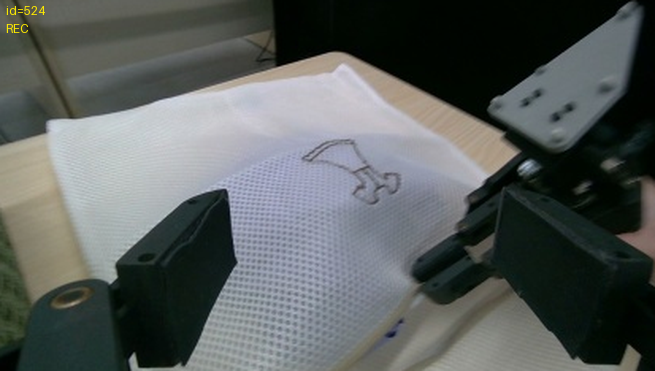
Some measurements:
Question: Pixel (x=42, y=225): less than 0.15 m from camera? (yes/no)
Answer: No.

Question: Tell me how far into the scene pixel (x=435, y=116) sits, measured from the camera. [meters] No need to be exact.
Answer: 0.49 m.

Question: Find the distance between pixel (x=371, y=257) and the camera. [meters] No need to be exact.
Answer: 0.23 m.

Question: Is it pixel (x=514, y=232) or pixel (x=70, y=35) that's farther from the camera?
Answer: Pixel (x=70, y=35).

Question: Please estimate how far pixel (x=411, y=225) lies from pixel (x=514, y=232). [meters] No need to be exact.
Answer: 0.17 m.

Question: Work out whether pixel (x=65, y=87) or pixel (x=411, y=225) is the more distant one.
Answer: Pixel (x=65, y=87).

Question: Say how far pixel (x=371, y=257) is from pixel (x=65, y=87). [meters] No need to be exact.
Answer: 1.45 m.

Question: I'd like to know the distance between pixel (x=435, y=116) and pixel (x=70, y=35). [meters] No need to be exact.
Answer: 1.30 m.

